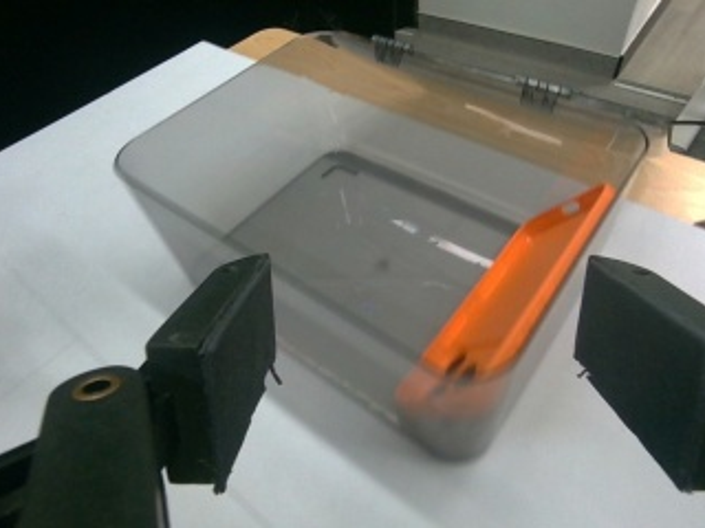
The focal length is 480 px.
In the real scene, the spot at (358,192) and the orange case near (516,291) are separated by 6.0 in, point to point.
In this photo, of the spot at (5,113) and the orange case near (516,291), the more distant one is the spot at (5,113).
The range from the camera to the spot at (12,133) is 30.7 in.
